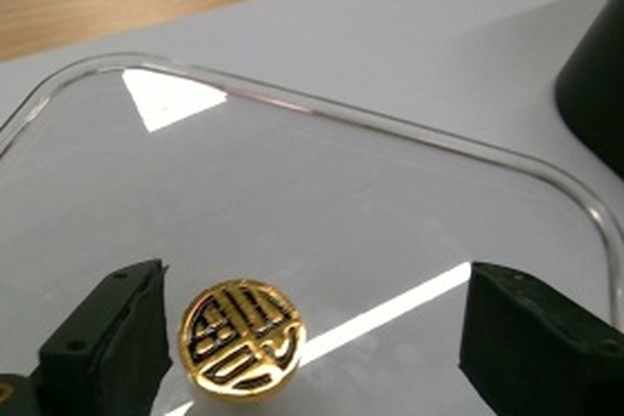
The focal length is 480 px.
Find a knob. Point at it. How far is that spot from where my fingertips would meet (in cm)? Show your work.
Where the fingertips would meet: at (314, 299), depth ≈ 11.4 cm
Knob: at (243, 339), depth ≈ 13.5 cm
Forward = object depth - fingertip depth = 13.5 - 11.4 = 2.1 cm
Right of the fingertips ≈ -1.8 cm
Down from the fingertips ≈ 1.3 cm
Total distance = √(forward² + right² + down²) = √(2.1² + (-1.8)² + 1.3²) = 3.1 cm
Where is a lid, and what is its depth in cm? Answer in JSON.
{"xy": [358, 181], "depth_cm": 19.9}
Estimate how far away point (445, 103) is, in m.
0.225
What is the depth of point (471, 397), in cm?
15.7
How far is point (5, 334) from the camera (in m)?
0.161
